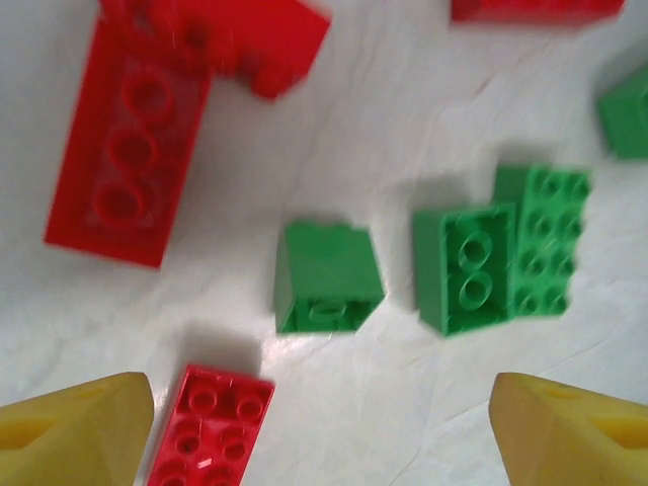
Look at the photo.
### Pick the item nearer the photo's left edge: the small green brick at [326, 275] or the long red brick at [132, 162]?
the long red brick

### A sideways reach starts at the small green brick at [326, 275] and ends at the long red brick at [132, 162]. Which image direction is that, right or left?
left

